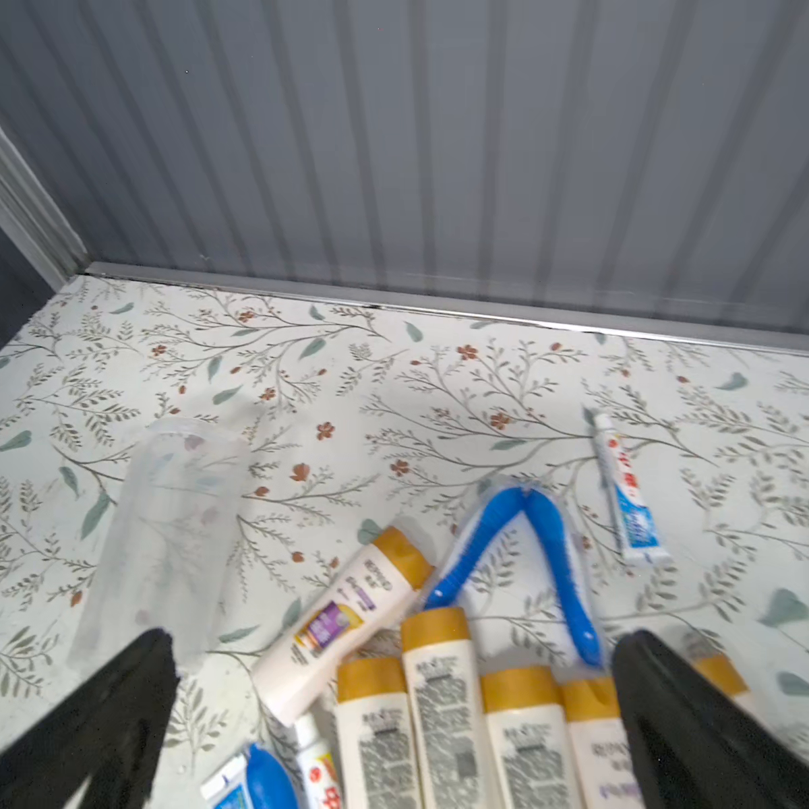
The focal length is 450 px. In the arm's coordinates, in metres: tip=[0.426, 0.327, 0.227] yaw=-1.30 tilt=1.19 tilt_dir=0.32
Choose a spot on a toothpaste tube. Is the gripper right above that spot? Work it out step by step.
Toothpaste tube: pixel (634, 526)
Where the gripper would land: (440, 757)
Error right in the image: about 0.137 m
Error up in the image: about 0.120 m
Image right, in the arm's axes = (cos(yaw), sin(yaw)) = (cos(-1.30), sin(-1.30)) = (0.267, -0.964)
Image up, in the arm's axes = (-sin(yaw), cos(yaw)) = (0.964, 0.267)
Move = error right * image right + error up * image up = 0.137 * (0.267, -0.964) + 0.120 * (0.964, 0.267) = (0.152, -0.100) m
Goal = tip + move = (0.426, 0.327) + (0.152, -0.100) = (0.578, 0.227) m
Length of the move = sqrt(0.152^2 + (-0.100)^2) = 0.182 m
Lined up (within 0.02 m)? 0.182 >= 0.02, so no
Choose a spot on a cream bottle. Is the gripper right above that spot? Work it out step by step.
Cream bottle: pixel (459, 776)
Where the gripper would land: (440, 757)
Error right in the image: about 0.009 m
Error up in the image: about -0.008 m
Image right, in the arm's axes = (cos(yaw), sin(yaw)) = (cos(-1.30), sin(-1.30)) = (0.267, -0.964)
Image up, in the arm's axes = (-sin(yaw), cos(yaw)) = (0.964, 0.267)
Move = error right * image right + error up * image up = 0.009 * (0.267, -0.964) + (-0.008) * (0.964, 0.267) = (-0.005, -0.011) m
Goal = tip + move = (0.426, 0.327) + (-0.005, -0.011) = (0.421, 0.316) m
Length of the move = sqrt((-0.005)^2 + (-0.011)^2) = 0.012 m
Lined up (within 0.02 m)? 0.012 < 0.02, so yes
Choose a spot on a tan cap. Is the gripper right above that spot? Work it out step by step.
Tan cap: pixel (526, 686)
Where the gripper would land: (440, 757)
Error right in the image: about 0.049 m
Error up in the image: about 0.029 m
Image right, in the arm's axes = (cos(yaw), sin(yaw)) = (cos(-1.30), sin(-1.30)) = (0.267, -0.964)
Image up, in the arm's axes = (-sin(yaw), cos(yaw)) = (0.964, 0.267)
Move = error right * image right + error up * image up = 0.049 * (0.267, -0.964) + 0.029 * (0.964, 0.267) = (0.041, -0.039) m
Goal = tip + move = (0.426, 0.327) + (0.041, -0.039) = (0.467, 0.288) m
Length of the move = sqrt(0.041^2 + (-0.039)^2) = 0.057 m
Lined up (within 0.02 m)? 0.057 >= 0.02, so no
